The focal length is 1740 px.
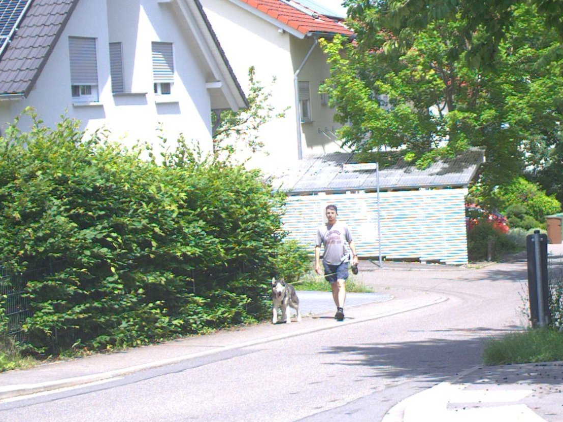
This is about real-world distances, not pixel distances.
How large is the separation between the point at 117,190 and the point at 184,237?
2.23 m

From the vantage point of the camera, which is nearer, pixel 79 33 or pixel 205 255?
pixel 205 255

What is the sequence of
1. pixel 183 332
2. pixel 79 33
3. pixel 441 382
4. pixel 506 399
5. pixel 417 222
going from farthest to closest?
pixel 417 222 → pixel 79 33 → pixel 183 332 → pixel 441 382 → pixel 506 399

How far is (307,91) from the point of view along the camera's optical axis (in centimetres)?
5117

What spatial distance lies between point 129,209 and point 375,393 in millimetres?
6632

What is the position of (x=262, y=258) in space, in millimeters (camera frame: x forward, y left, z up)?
(26173, 279, -710)

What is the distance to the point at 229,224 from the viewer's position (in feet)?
82.1

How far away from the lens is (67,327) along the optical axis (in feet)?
62.3

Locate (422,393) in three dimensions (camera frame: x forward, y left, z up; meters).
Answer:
(14.51, -1.18, -1.52)

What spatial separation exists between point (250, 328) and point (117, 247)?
5177 mm

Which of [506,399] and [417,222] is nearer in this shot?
[506,399]

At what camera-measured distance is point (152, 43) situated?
112 ft

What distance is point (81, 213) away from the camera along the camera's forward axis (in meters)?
19.4

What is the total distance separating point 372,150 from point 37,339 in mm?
33400

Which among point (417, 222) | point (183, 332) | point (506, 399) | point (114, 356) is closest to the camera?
point (506, 399)

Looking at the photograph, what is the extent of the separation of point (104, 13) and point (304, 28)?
19.9 m

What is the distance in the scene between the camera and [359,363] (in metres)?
18.3

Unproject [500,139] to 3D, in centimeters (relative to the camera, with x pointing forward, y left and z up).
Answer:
(5239, -660, 215)

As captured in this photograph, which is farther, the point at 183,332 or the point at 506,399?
the point at 183,332

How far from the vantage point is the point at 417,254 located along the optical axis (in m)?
47.6

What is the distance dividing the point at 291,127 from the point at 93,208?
104 ft

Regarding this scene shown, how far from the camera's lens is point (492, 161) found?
48887 millimetres

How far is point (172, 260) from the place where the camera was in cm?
2248
